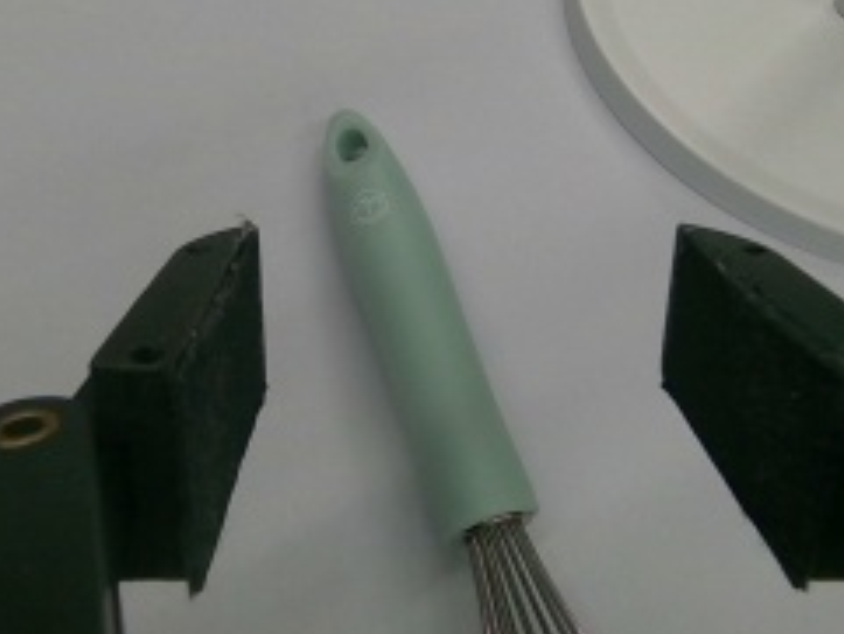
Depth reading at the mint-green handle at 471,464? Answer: 161 millimeters.
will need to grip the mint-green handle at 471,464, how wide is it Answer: 22 millimeters.
